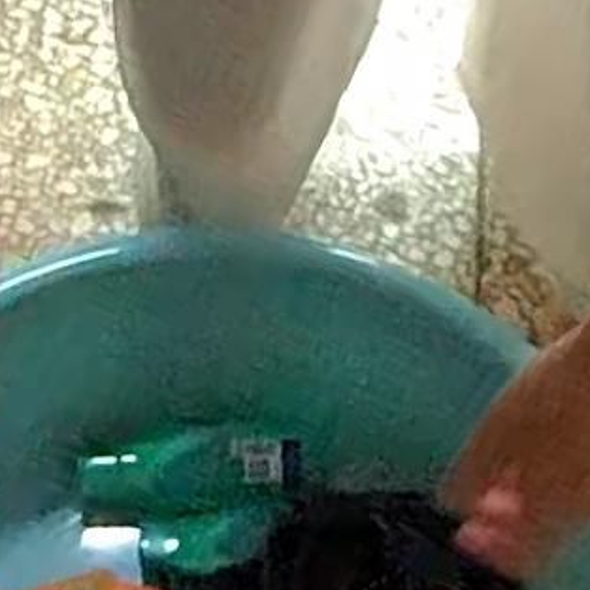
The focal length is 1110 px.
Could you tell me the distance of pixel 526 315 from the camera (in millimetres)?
862

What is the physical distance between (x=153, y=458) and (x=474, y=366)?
0.216 m

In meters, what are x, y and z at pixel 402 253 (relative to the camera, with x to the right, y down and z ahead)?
(0.083, -0.031, 0.885)

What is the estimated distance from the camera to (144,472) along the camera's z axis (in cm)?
71.8

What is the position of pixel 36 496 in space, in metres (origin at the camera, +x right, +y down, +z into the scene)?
(-0.166, 0.129, 0.698)

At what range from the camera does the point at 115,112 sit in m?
0.929

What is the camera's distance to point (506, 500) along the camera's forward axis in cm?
44.8

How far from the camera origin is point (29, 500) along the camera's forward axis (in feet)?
2.281

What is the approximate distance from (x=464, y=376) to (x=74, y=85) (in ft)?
1.432

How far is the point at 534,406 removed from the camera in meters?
0.419

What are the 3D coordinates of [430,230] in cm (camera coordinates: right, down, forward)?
(10.6, -4.9, 89.8)

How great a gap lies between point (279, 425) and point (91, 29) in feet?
1.429

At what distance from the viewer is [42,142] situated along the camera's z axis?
91.2 centimetres

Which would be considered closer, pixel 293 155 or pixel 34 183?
pixel 293 155

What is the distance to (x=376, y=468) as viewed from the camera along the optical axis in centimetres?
70.6

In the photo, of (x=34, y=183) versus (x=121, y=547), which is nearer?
(x=121, y=547)

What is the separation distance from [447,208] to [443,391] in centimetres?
23.7

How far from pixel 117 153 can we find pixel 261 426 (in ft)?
0.951

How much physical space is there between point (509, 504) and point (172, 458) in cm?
32.3

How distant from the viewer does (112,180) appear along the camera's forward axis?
0.890 m
